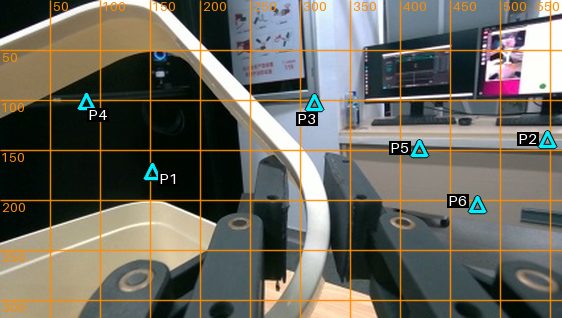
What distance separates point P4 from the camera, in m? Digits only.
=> 1.21
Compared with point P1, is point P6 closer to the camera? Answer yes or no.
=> Yes.
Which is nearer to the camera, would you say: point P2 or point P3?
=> point P2
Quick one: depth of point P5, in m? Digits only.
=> 1.37
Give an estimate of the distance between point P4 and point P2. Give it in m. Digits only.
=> 1.85
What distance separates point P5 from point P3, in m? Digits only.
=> 0.59
